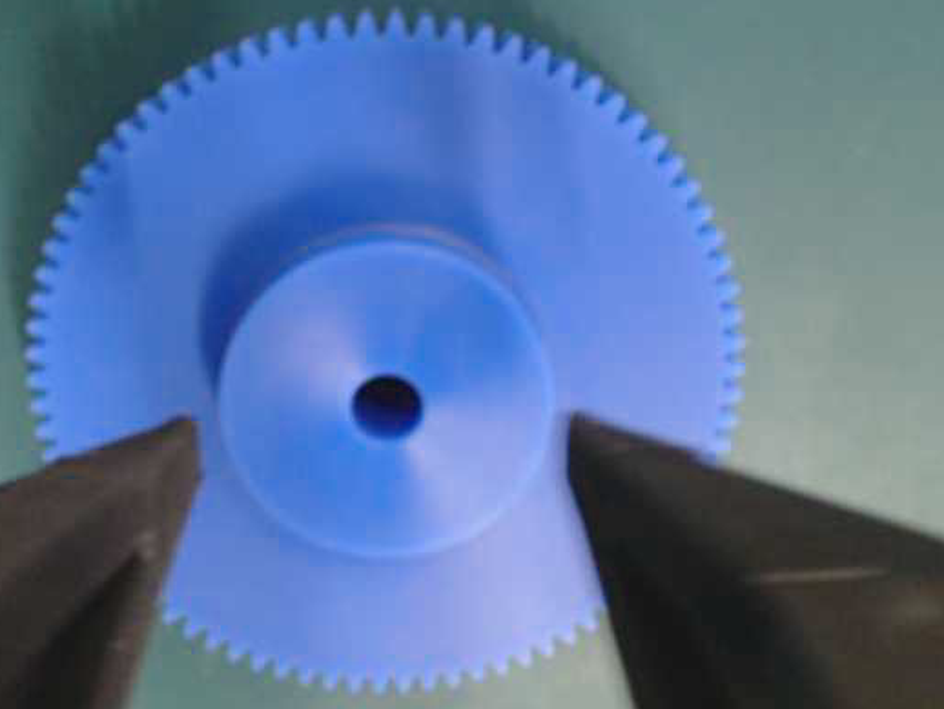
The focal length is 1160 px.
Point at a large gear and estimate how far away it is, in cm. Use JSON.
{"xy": [390, 503], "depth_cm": 20.4}
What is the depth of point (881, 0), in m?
0.20
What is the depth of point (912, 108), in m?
0.21
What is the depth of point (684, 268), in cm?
20.1
